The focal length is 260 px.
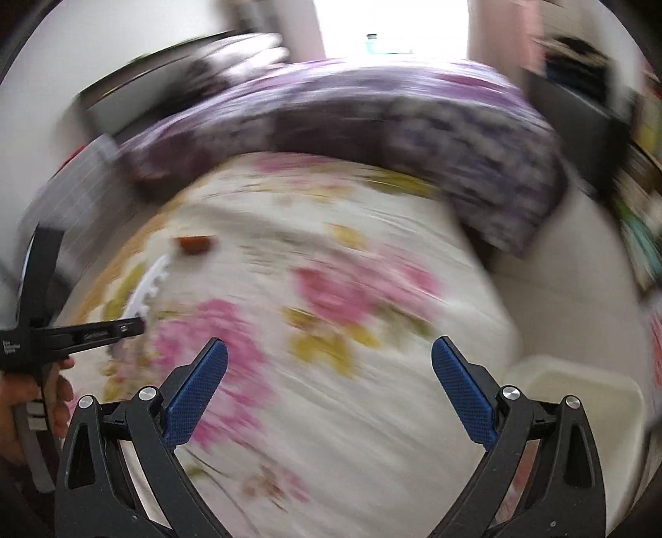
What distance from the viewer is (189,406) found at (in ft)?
0.23

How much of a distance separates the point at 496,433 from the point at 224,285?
0.28 metres

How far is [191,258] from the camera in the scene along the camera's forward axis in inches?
12.51

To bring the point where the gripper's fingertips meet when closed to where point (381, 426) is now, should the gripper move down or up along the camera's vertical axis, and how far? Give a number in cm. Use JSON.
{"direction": "down", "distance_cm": 7.8}

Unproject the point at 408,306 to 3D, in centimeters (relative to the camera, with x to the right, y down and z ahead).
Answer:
(6.9, 3.2, 21.9)

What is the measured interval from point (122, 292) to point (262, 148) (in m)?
0.40

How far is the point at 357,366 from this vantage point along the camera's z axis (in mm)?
194

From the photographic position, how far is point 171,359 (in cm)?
22.4

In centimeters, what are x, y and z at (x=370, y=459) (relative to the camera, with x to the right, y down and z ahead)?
(2.9, 13.6, 14.5)

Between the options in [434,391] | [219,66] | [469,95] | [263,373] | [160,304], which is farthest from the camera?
[219,66]

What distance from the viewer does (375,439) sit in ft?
0.51

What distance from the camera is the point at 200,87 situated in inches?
47.50

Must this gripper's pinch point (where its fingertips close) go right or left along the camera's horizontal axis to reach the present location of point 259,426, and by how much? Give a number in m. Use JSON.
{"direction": "left", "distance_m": 0.059}

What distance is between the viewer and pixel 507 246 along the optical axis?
32.4 centimetres

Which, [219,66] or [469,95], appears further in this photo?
[219,66]

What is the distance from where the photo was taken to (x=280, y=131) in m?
0.46

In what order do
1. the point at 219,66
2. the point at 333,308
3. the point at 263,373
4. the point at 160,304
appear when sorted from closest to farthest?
the point at 263,373, the point at 333,308, the point at 160,304, the point at 219,66

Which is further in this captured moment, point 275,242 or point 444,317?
point 275,242

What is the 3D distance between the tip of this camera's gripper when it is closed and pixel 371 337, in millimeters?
88

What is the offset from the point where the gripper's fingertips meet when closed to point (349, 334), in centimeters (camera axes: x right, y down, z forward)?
(1.4, 1.8, 8.4)

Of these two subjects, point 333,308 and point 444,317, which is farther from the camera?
point 333,308

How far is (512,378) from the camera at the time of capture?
0.509 ft

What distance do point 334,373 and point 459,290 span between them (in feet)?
0.47

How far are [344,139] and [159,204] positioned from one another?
3.688 feet

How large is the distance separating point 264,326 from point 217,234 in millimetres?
176

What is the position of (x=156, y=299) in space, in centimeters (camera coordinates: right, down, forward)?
(-23.4, 3.9, 28.3)

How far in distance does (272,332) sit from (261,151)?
0.43 m
